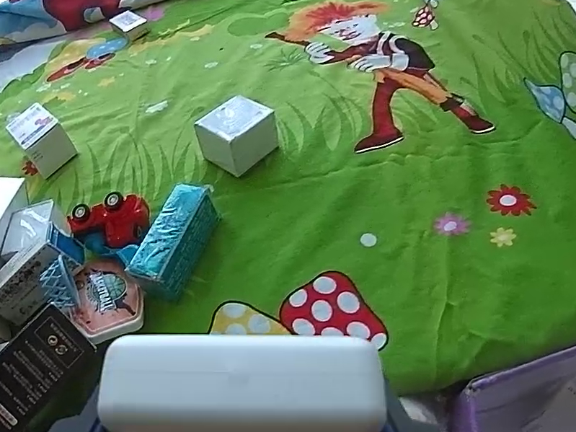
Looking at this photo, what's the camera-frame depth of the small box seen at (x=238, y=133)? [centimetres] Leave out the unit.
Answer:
29.5
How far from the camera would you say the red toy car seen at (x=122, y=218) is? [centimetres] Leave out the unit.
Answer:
28.6
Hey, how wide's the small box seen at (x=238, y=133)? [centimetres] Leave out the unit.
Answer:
6.0
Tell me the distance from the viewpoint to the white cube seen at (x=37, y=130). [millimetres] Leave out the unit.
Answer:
350
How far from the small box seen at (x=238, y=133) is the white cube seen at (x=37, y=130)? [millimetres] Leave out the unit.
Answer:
189
